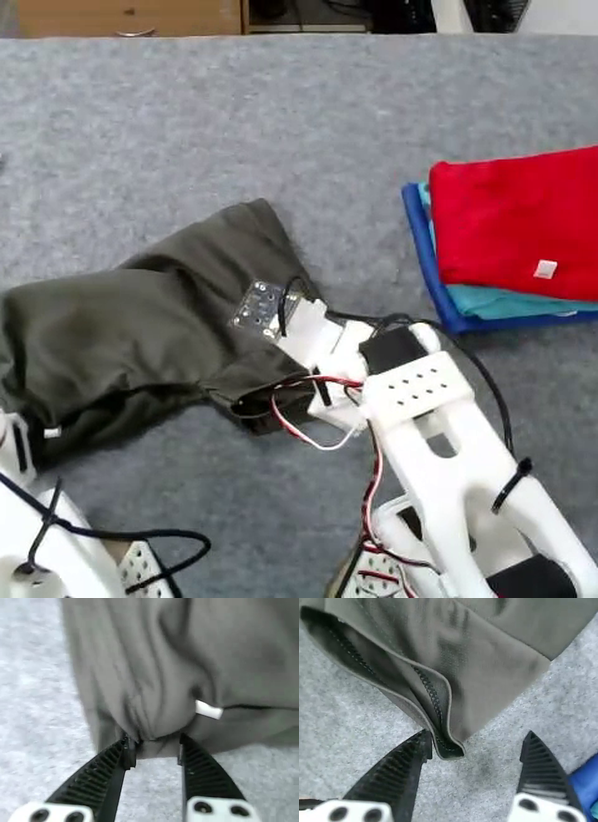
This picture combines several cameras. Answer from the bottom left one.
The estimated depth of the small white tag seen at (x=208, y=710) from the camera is 118 mm.
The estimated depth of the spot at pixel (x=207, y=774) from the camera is 91 mm.
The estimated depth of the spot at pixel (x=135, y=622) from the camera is 106 mm.
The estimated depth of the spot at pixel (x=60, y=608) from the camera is 114 mm.
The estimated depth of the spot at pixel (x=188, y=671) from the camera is 111 mm.
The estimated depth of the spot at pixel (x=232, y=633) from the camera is 104 mm.
